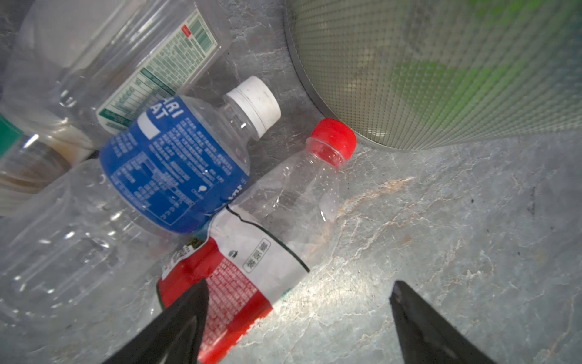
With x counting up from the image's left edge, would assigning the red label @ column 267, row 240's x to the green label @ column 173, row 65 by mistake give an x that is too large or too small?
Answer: too large
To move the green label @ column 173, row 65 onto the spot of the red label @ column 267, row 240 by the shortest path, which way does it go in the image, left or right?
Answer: right
